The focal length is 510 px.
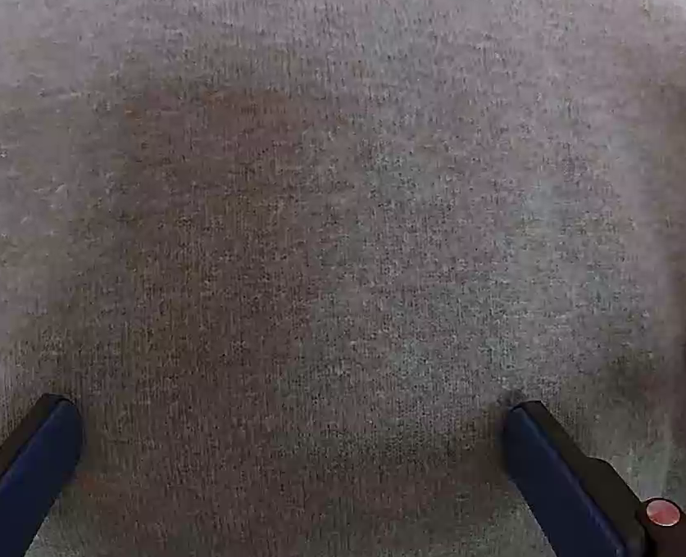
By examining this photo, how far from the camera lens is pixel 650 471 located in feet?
0.378

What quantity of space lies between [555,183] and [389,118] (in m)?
0.047

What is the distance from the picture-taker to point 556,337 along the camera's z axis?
116 millimetres

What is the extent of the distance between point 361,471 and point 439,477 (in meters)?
0.018

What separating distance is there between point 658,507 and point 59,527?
0.125 meters

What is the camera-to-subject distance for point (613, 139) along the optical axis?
130 millimetres

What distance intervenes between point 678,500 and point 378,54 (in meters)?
0.154

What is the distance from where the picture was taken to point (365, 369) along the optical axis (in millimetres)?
109

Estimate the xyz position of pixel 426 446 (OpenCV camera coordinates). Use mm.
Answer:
(19, 38, 108)

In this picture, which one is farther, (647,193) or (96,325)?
(647,193)

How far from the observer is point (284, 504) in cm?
10.2

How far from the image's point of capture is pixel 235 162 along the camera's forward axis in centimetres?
11.3

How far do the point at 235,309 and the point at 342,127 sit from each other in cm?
5.0

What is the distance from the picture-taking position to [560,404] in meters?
0.114

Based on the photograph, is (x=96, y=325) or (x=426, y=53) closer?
(x=96, y=325)

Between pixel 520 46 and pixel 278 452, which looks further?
pixel 520 46

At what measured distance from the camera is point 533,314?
0.382 ft

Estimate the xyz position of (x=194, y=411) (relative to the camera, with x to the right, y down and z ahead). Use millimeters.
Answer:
(-31, 29, 103)

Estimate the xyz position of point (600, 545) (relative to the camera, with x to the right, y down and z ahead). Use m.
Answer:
(0.045, 0.045, 0.069)

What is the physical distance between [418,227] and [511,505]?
71mm

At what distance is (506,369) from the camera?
113 millimetres
